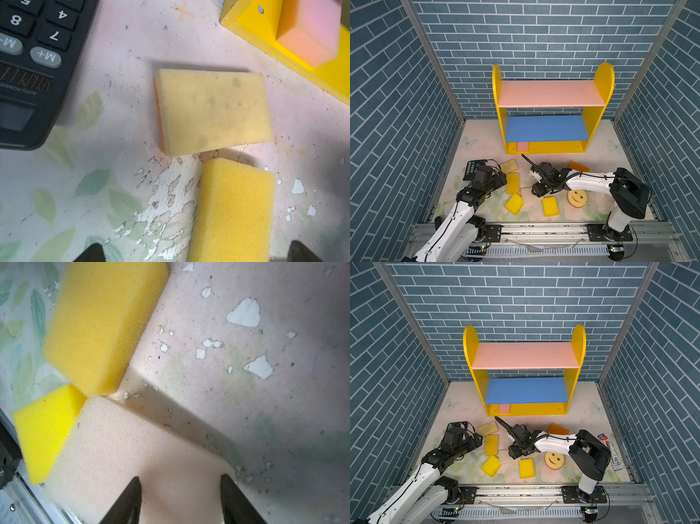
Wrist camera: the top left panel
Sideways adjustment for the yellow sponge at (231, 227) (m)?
Close to 0.034 metres right.
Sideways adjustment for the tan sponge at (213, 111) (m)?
Close to 0.019 metres right.
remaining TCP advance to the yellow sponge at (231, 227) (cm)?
Around 5.8 centimetres forward.
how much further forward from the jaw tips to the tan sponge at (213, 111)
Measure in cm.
The tan sponge at (213, 111): 11.1 centimetres.
